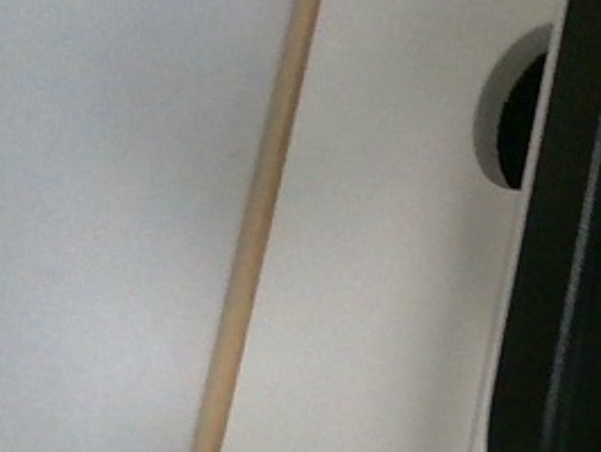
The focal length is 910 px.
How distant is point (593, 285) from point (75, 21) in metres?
0.190

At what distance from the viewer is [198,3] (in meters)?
0.302

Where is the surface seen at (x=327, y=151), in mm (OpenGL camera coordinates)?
(9, 22, -276)

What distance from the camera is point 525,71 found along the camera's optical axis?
0.215m

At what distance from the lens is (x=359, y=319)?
23.8 centimetres

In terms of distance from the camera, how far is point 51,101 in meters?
0.273

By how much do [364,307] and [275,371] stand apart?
0.042 meters

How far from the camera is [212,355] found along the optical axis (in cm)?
29.8

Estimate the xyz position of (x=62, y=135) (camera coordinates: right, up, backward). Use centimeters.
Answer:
(-6.6, 2.5, -27.5)

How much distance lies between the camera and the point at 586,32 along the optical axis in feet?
0.488

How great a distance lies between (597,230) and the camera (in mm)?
138

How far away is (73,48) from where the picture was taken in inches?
10.95

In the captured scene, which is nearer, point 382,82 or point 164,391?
point 382,82

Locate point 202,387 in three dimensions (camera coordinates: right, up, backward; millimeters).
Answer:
(-31, -52, -296)

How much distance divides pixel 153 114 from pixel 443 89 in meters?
0.097

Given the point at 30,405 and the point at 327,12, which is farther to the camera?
the point at 327,12

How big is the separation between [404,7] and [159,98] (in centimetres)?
8.1

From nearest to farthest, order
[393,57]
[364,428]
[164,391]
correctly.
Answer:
1. [364,428]
2. [393,57]
3. [164,391]

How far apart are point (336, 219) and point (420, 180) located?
0.118ft

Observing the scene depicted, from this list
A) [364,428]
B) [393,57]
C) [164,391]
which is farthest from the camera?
[164,391]

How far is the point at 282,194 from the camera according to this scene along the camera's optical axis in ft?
0.954

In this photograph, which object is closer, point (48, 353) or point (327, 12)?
point (48, 353)

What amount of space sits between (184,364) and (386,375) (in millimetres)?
92
